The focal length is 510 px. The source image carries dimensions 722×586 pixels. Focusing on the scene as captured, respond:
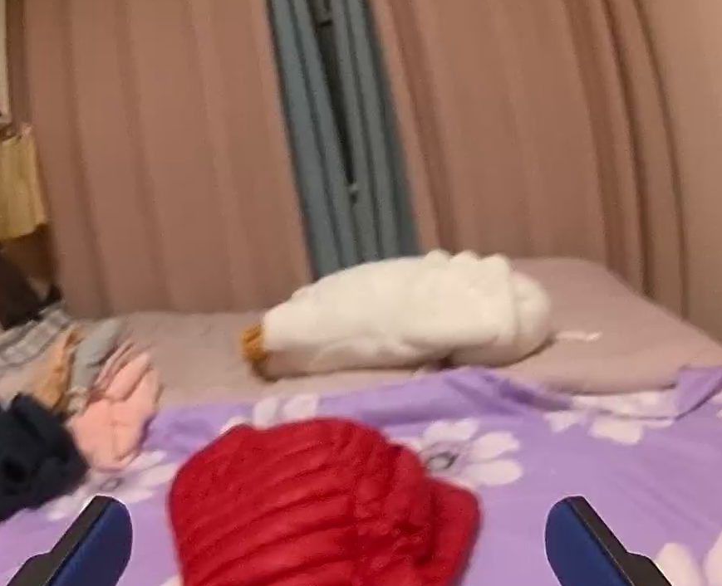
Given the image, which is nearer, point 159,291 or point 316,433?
point 316,433

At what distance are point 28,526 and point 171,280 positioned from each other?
1119mm

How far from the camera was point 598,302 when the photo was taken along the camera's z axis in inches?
41.46

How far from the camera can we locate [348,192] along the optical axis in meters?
1.549

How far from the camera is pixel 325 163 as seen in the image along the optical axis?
5.018 ft

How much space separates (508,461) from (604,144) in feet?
3.967

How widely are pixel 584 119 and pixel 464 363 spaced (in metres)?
1.011

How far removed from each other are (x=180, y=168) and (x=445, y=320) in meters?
1.133

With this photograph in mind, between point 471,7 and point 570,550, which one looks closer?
point 570,550

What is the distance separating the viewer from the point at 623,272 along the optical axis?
149.7 centimetres

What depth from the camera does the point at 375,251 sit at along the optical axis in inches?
61.26

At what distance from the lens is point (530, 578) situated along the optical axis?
0.417m

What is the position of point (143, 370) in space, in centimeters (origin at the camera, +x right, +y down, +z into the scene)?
(-43.9, 14.9, 96.0)

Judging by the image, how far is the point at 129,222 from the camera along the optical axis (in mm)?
1623

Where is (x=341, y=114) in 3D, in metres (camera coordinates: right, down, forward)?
(-0.056, -0.558, 1.525)

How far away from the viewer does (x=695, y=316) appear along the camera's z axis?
1.419 metres

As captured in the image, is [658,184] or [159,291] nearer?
[658,184]

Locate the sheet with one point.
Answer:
(678, 467)
